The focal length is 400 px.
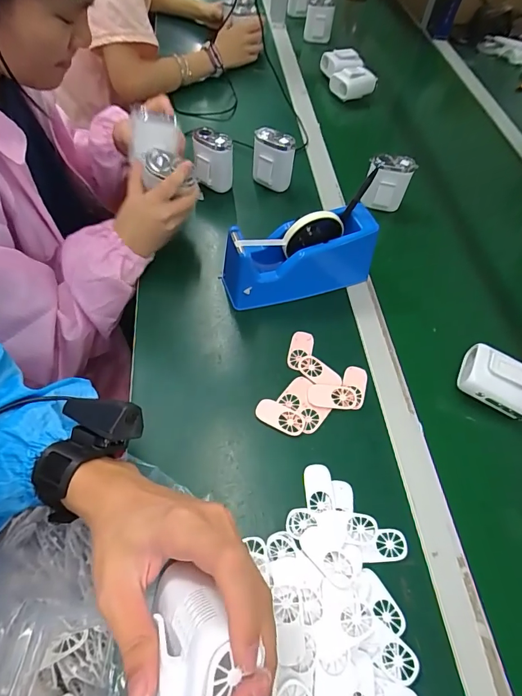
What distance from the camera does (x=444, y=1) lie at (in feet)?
3.437

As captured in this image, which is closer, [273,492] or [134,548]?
[134,548]

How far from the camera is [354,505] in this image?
0.415 metres

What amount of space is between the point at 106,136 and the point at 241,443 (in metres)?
0.565

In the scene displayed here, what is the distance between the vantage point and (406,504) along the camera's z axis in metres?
0.426

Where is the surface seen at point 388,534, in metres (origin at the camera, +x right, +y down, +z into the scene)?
(0.129, 0.189, 0.404)

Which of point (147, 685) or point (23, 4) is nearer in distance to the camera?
point (147, 685)

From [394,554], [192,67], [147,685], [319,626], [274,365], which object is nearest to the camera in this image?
[147,685]

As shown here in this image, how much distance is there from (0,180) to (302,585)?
1.763ft

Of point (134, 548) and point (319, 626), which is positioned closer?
point (134, 548)

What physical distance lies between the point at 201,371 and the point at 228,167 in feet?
1.164

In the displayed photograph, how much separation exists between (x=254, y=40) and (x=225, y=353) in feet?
2.703

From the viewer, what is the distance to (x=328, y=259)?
0.526 meters

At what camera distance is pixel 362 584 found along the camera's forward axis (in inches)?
14.51

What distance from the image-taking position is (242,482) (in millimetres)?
424

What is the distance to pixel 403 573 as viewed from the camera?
38.9 cm

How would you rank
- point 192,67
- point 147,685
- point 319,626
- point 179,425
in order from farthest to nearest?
point 192,67
point 179,425
point 319,626
point 147,685

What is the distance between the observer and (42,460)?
30.0cm

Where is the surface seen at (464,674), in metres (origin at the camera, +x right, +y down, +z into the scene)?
(0.179, 0.287, 0.350)

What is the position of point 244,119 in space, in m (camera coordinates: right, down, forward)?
(-0.038, -0.524, 0.913)

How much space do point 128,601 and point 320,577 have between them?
205mm

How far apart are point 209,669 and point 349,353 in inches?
15.04

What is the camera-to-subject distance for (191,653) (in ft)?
0.634
